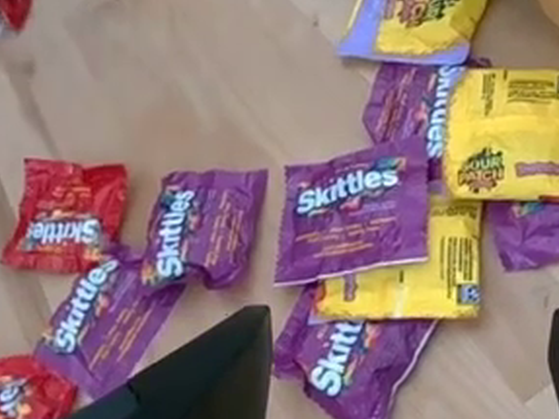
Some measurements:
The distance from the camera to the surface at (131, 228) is 15.7 inches.
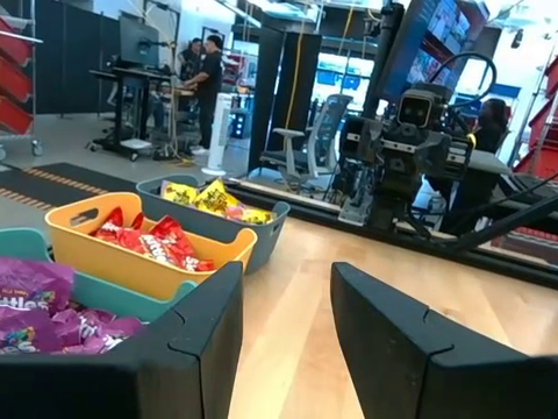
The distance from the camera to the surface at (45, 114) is 200.8 inches.
